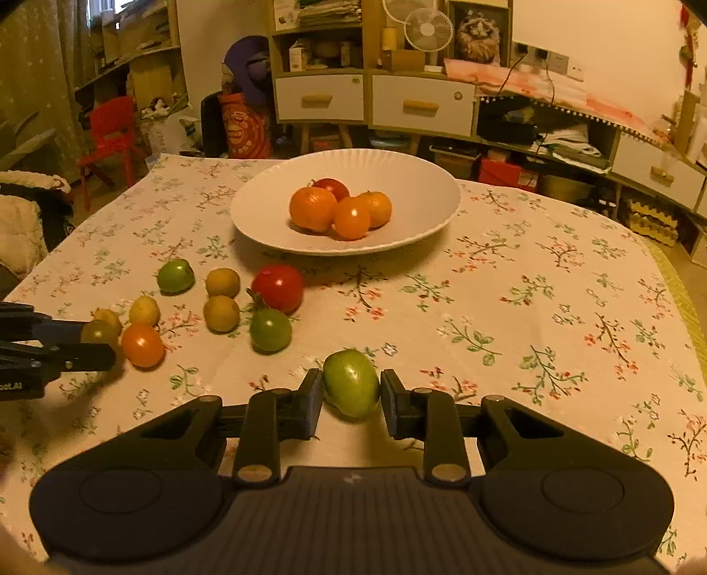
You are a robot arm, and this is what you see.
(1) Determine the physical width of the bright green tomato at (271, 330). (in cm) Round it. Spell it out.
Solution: three centimetres
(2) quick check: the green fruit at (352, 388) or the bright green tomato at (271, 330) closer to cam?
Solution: the green fruit
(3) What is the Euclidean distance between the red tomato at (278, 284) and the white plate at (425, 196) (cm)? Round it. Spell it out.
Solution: seventeen centimetres
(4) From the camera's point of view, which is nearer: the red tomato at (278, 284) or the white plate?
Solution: the red tomato
